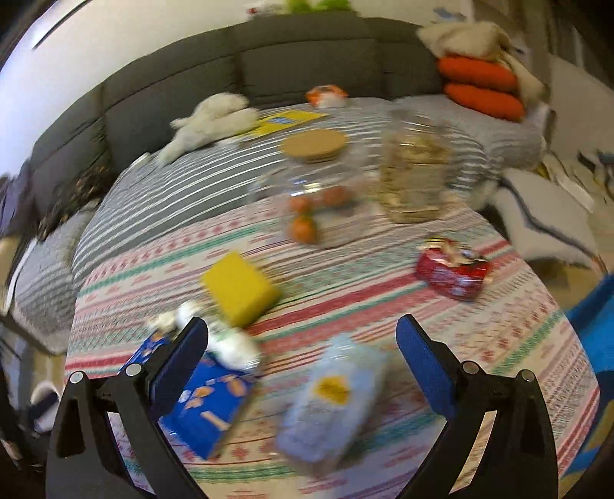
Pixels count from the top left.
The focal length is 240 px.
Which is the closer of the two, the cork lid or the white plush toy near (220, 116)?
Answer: The cork lid sits closer.
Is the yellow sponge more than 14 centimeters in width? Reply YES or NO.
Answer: NO.
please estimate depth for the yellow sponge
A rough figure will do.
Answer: Looks like 24 centimeters.
